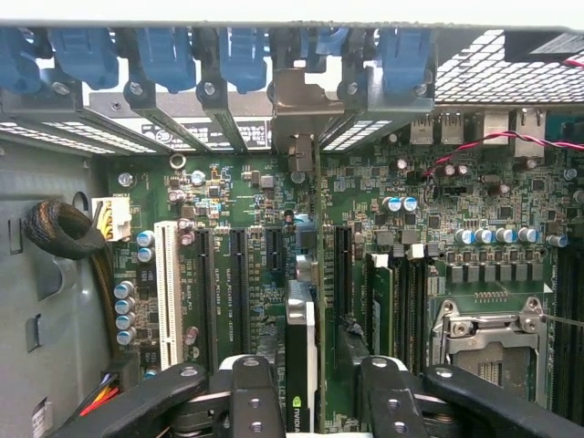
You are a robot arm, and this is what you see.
Which is closer to where the photo was taken from, the motherboard at <437, 201> or the gpu at <301, 346>? -> The gpu.
Say the depth of the blue clips at <243, 56>. Answer in inches. -> 3.5in.
Hey, which is nearer the camera, pixel <381, 36> or pixel <35, 216>? -> Pixel <381, 36>.
Checking: how far is pixel <469, 281> from my camera right now, in inches? -> 8.6in.
Could you estimate how far pixel <184, 134> is from the camera, in inches? -> 5.8in.
For this photo, is pixel <451, 316> or pixel <374, 54> closer to the camera? -> Pixel <374, 54>.
